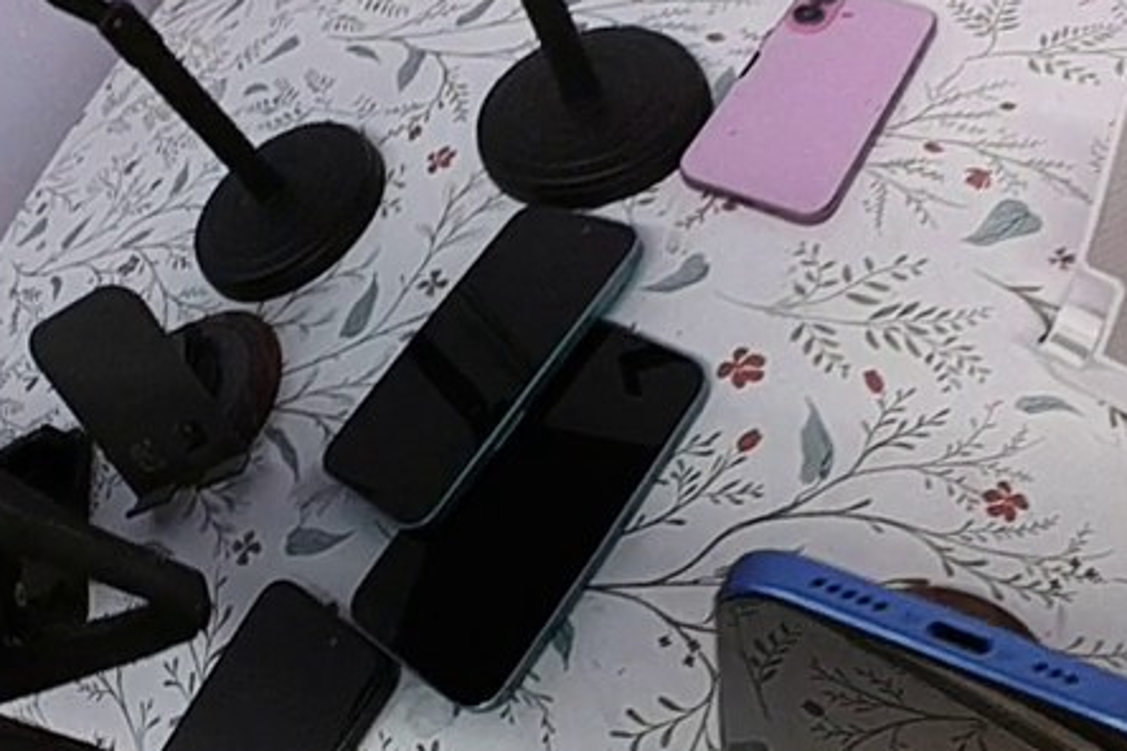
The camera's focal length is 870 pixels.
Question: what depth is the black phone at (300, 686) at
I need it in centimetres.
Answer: 30.5 centimetres

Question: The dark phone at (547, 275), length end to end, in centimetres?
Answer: 14.2 centimetres

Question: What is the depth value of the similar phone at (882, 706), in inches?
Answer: 4.5 inches

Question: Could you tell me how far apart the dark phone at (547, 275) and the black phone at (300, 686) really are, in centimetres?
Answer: 18.3 centimetres

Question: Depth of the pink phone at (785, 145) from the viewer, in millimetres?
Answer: 329 millimetres

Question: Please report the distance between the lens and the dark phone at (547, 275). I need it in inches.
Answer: 13.2 inches

